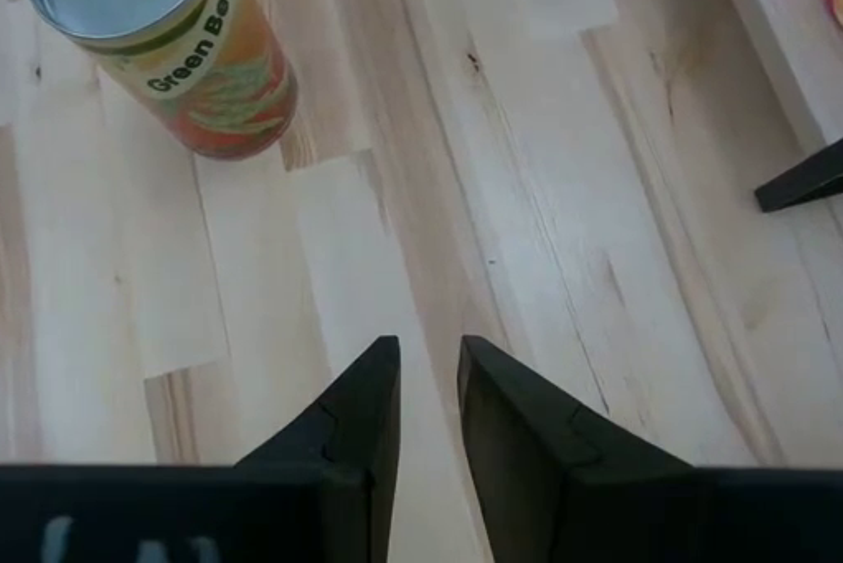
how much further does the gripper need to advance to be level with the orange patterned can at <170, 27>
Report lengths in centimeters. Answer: 9
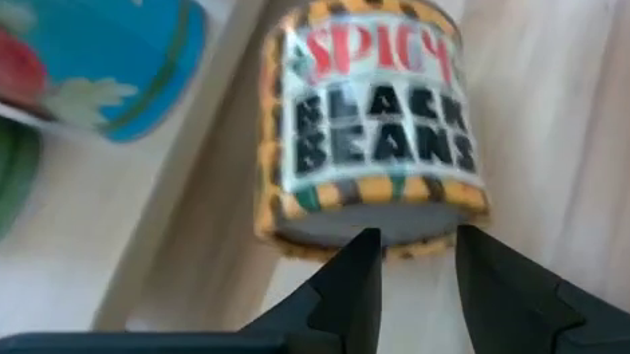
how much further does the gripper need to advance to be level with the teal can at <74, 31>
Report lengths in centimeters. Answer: 4
